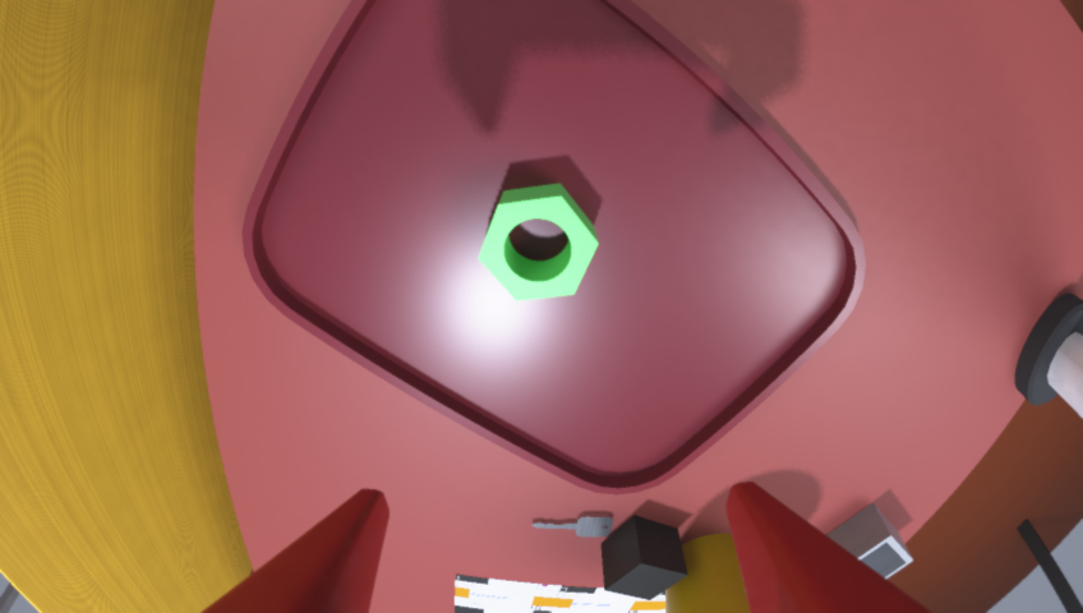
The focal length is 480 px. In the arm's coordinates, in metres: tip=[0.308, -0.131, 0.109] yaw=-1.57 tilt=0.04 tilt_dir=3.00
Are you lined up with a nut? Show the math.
Nut: at (540, 272)
Spot straight below the gripper: (555, 277)
Offset right in the picture ≈ -0.005 m
Offset up in the picture ≈ 0.008 m
Picture right, in the arm's axes = (cos(yaw), sin(yaw)) = (cos(-1.57), sin(-1.57)) = (0.001, -1.000)
Picture up, in the arm's axes = (-sin(yaw), cos(yaw)) = (1.000, 0.001)
Move = offset right × picture right + offset up × picture up = -0.005 × (0.001, -1.000) + 0.008 × (1.000, 0.001) = (0.008, 0.005) m
New position = tip + move = (0.308, -0.131) + (0.008, 0.005) = (0.316, -0.126) m
Length of the move = √(0.008² + 0.005²) = 0.009 m
Lined up (within 0.02 m)? 0.009 < 0.02, so yes
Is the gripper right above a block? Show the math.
Block: at (643, 558)
Spot straight below the gripper: (555, 277)
Offset right in the picture ≈ 0.049 m
Offset up in the picture ≈ -0.165 m
Picture right, in the arm's axes = (cos(yaw), sin(yaw)) = (cos(-1.57), sin(-1.57)) = (0.001, -1.000)
Picture up, in the arm's axes = (-sin(yaw), cos(yaw)) = (1.000, 0.001)
Move = offset right × picture right + offset up × picture up = 0.049 × (0.001, -1.000) + (-0.165) × (1.000, 0.001) = (-0.165, -0.049) m
New position = tip + move = (0.308, -0.131) + (-0.165, -0.049) = (0.143, -0.180) m
Length of the move = √((-0.165)² + (-0.049)²) = 0.172 m
Lined up (within 0.02 m)? 0.172 ≥ 0.02, so no
